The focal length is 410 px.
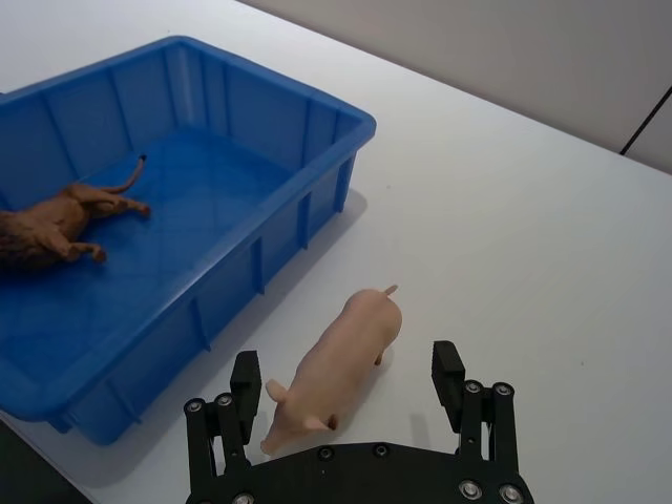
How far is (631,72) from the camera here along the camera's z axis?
1.334ft

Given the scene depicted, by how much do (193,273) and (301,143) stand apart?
0.17 metres

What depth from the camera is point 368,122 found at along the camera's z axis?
0.865ft

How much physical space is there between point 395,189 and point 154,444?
0.24m

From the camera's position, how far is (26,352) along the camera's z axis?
204 millimetres

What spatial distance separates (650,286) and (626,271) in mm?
19

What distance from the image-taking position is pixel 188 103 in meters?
0.34

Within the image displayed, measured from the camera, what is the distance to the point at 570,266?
312mm

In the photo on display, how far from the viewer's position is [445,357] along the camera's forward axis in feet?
0.54

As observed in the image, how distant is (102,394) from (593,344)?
27.9cm

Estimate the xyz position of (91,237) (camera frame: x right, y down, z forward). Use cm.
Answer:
(-15.4, -0.9, 25.6)

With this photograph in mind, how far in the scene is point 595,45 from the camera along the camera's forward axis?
0.41 m

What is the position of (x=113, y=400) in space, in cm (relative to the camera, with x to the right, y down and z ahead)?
(-9.1, 6.0, 16.7)

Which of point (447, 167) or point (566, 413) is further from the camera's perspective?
point (447, 167)

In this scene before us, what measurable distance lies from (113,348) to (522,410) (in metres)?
0.21

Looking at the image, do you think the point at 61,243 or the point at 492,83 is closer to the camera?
the point at 61,243

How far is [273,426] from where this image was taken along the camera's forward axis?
0.559ft

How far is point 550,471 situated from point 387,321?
11.5 cm

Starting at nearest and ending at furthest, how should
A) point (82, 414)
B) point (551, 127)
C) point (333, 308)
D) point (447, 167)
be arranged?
point (82, 414)
point (333, 308)
point (447, 167)
point (551, 127)

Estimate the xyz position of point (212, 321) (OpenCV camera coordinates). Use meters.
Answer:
(-0.065, 0.036, 0.214)

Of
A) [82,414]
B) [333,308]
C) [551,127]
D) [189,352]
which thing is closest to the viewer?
[82,414]

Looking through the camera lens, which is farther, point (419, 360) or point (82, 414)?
point (419, 360)

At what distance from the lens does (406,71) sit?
493 mm
